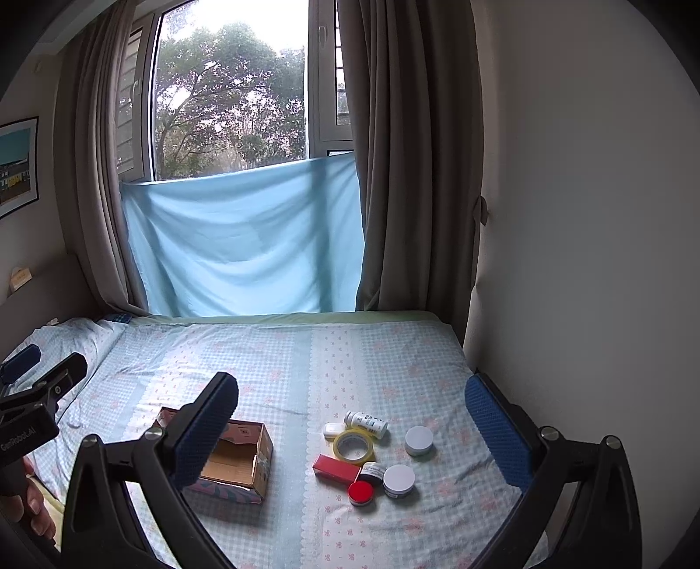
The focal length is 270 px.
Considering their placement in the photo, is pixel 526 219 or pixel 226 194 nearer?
pixel 526 219

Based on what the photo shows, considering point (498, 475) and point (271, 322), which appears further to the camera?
point (271, 322)

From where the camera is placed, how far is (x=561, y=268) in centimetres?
53.8

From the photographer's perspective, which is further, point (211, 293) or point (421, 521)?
point (211, 293)

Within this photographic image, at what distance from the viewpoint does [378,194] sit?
88.3 centimetres

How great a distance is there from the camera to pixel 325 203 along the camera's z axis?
1109 millimetres

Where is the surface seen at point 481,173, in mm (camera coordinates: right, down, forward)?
(485, -467, 832)

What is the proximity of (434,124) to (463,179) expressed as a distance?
233mm

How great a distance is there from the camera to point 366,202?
3.082 ft

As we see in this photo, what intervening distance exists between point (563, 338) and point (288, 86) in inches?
53.95

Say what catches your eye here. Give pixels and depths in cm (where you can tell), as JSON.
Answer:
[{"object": "red lid", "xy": [360, 491], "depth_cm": 46.3}, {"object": "red box", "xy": [337, 467], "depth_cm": 51.7}, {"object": "wall", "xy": [589, 262]}, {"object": "white bottle", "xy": [365, 423], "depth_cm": 61.5}, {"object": "bed", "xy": [306, 358], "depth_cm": 88.3}, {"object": "dark-labelled jar", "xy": [371, 472], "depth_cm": 49.6}]

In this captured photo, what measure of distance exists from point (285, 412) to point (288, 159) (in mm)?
1000

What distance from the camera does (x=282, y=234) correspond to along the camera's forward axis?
1158mm

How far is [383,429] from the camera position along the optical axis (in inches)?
23.71

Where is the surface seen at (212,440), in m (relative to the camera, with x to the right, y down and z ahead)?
(-0.052, 0.053, 0.082)

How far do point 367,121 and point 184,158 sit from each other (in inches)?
34.71

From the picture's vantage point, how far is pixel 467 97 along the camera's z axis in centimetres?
69.9

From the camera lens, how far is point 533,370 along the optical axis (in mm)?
655
